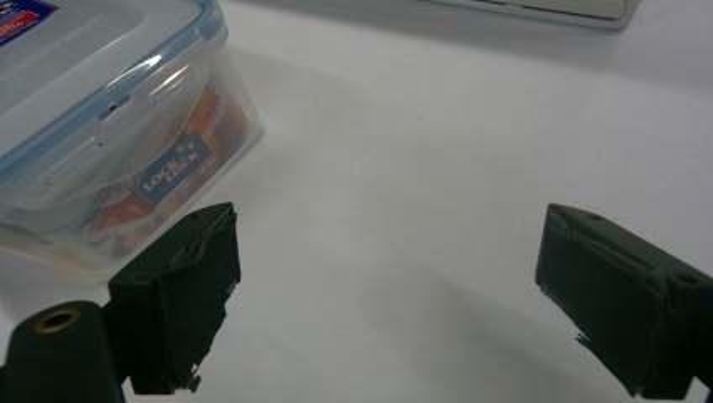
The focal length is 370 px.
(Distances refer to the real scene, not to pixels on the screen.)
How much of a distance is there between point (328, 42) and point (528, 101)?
0.437 ft

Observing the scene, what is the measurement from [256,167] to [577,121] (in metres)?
0.158

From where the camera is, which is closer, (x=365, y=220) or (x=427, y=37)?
(x=365, y=220)

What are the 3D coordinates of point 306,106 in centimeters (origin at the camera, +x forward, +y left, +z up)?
(20.9, 2.8, 5.4)

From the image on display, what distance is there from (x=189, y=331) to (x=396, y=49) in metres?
0.206

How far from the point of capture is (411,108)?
7.65 inches

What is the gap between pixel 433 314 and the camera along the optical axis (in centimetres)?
13.3

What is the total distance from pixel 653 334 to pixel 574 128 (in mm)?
131

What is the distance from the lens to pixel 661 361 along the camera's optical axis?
0.062m

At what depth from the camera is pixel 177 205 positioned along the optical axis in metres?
0.175

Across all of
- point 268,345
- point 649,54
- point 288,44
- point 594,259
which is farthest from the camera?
point 288,44

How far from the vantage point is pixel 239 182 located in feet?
0.605

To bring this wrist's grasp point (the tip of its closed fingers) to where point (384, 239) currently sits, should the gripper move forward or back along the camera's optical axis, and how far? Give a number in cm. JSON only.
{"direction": "forward", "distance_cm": 4.1}

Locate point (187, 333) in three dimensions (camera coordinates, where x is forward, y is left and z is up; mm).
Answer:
(64, 30, -23)

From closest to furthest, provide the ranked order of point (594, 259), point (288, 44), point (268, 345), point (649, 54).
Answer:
point (594, 259) → point (268, 345) → point (649, 54) → point (288, 44)

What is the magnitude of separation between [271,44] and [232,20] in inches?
2.16

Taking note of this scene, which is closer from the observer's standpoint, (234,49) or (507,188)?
(507,188)

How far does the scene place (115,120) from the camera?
133 mm

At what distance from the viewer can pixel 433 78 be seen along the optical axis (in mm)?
205

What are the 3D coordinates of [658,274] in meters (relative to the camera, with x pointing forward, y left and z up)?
(0.063, -0.052, -0.013)

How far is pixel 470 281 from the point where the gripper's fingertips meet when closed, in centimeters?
4.9

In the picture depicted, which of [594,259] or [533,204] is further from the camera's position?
[533,204]

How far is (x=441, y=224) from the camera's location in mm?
153

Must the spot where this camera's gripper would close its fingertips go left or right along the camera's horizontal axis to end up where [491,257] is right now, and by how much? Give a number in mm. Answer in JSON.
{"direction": "right", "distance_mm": 44}

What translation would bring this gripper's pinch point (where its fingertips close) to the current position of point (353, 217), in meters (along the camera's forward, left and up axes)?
(0.050, 0.010, -0.001)

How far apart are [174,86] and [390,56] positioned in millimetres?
129

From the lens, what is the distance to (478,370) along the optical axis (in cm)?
12.1
